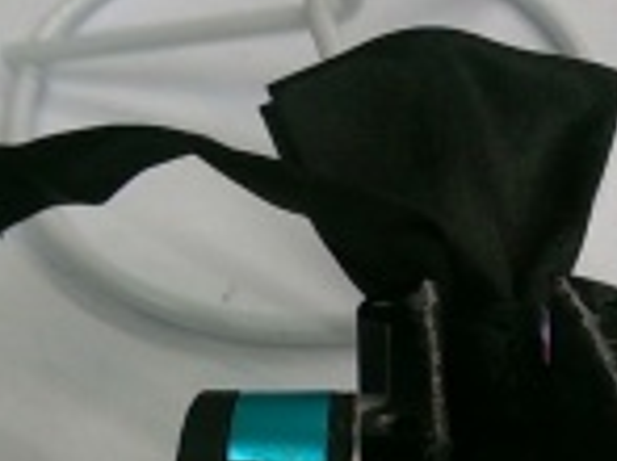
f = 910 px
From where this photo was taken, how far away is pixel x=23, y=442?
16.3 centimetres

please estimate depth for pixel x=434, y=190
9.7 centimetres

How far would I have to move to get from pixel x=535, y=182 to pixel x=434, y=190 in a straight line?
1.1 centimetres

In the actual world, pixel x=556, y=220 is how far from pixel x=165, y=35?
15.3 centimetres

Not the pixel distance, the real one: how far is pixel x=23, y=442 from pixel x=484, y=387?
10.1 centimetres

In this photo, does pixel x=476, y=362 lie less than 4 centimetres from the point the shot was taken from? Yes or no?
no

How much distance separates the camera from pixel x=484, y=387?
9.3 centimetres

